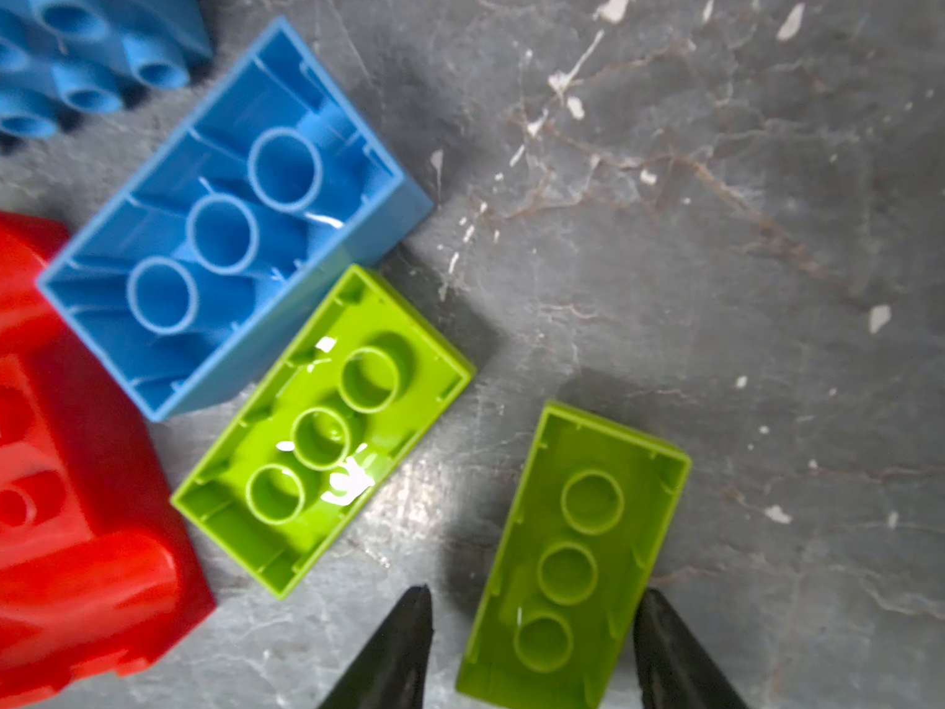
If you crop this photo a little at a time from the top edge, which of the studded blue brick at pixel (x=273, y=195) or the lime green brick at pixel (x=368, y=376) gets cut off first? the studded blue brick
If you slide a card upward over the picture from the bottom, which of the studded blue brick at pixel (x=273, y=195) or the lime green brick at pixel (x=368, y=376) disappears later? the studded blue brick
